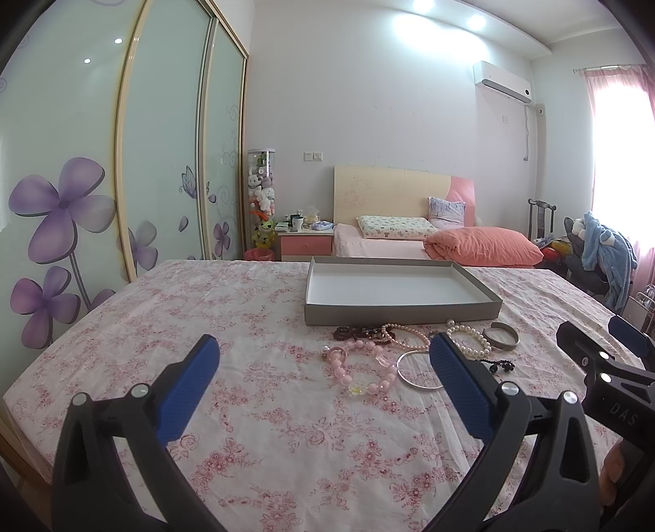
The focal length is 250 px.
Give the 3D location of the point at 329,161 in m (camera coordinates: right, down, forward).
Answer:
(0.020, -0.981, 2.248)

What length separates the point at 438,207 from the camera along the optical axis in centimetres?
221.2

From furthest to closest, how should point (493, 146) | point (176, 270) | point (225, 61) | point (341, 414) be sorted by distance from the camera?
point (493, 146)
point (225, 61)
point (176, 270)
point (341, 414)

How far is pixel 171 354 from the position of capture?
0.265 meters

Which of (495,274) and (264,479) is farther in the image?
(495,274)

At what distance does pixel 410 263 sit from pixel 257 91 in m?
2.384

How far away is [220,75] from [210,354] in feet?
6.977

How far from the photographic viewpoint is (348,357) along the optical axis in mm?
291

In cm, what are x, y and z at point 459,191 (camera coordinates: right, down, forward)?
(136.2, -77.2, 227.5)

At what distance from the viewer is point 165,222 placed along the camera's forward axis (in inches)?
43.63

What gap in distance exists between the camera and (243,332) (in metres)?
0.329

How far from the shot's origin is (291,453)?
0.543 ft

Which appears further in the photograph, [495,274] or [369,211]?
[369,211]

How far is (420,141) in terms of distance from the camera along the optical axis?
218.9cm

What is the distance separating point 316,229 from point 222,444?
2.047 meters

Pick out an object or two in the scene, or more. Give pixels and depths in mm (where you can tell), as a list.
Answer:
- empty grey tray (402, 313): 345 mm
- pink bead bracelet (359, 366)
- white pearl bracelet (471, 337)
- wide silver cuff (500, 335): 313 mm
- thin silver bangle (415, 371)

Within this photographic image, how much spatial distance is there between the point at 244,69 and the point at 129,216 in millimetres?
1986

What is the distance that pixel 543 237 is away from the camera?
199.7 centimetres
